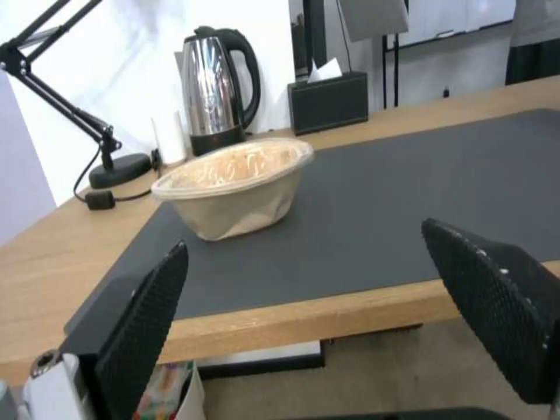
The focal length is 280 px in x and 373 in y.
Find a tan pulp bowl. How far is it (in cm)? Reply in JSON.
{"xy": [236, 190], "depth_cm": 30.2}
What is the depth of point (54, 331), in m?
0.30
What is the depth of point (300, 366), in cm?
124.1
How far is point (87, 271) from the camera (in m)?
0.39
